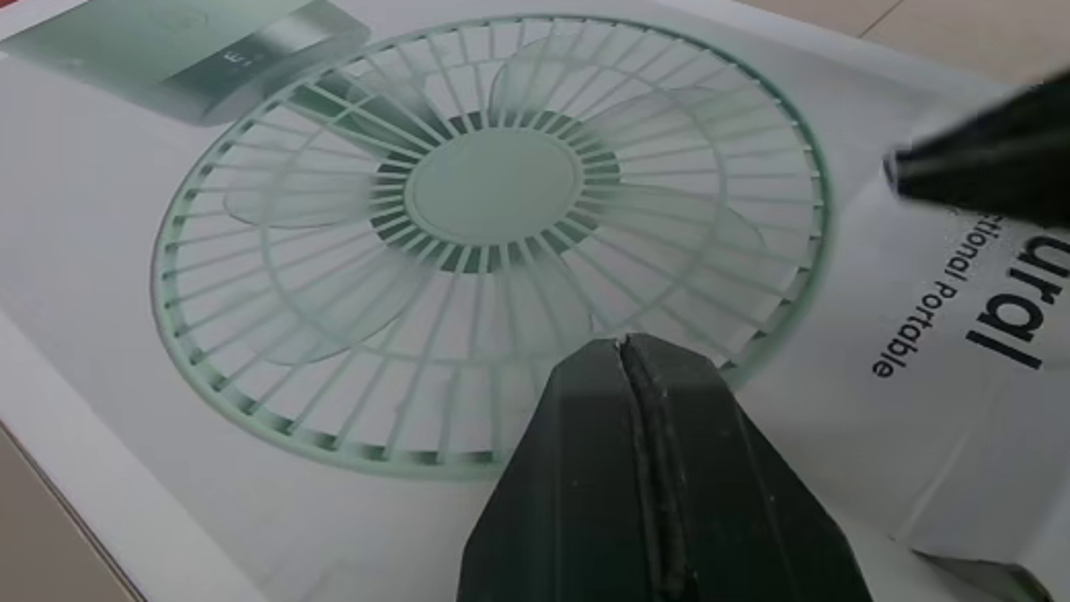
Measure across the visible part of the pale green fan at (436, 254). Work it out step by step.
Real size ≈ 11.2 cm
Opposite edges: (173, 356), (797, 116)
Size in pixels = √((797 - 173)² + (356 - 116)²) = 669 px
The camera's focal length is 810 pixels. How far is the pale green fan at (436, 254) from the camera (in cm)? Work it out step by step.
Distance = focal length · real size / size in pixels = 810 · 11.2 / 669 = 13.6 cm
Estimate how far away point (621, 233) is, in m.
0.130
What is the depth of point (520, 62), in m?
0.166
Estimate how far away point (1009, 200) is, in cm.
8.3
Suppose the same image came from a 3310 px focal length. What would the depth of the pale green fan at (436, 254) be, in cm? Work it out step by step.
Distance = focal length · real size / size in pixels = 3310 · 11.2 / 669 = 55.4 cm
